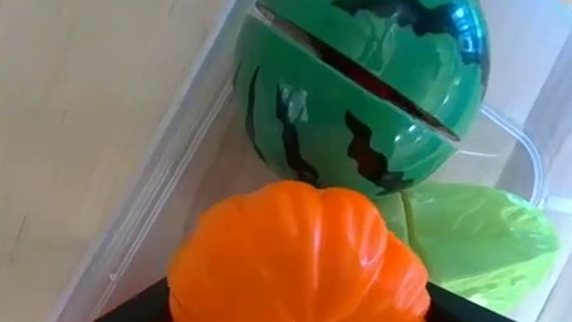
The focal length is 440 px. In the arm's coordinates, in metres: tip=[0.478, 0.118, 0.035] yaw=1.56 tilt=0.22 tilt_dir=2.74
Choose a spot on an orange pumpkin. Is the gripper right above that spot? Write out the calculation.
Orange pumpkin: pixel (298, 313)
Spot straight below the gripper: (293, 294)
Error right in the picture: about -0.005 m
Error up in the picture: about 0.007 m, after correcting for the viewing angle (in raw pixels, the point is below the landing spot)
Picture right, in the arm's axes = (cos(yaw), sin(yaw)) = (cos(1.56), sin(1.56)) = (0.011, 1.000)
Picture up, in the arm's axes = (-sin(yaw), cos(yaw)) = (-1.000, 0.011)
Move = error right * picture right + error up * picture up = -0.005 * (0.011, 1.000) + 0.007 * (-1.000, 0.011) = (-0.007, -0.005) m
Goal = tip + move = (0.478, 0.118) + (-0.007, -0.005) = (0.471, 0.113) m
Length of the move = sqrt((-0.007)^2 + (-0.005)^2) = 0.009 m
Lined up (within 0.02 m)? 0.009 < 0.02, so yes
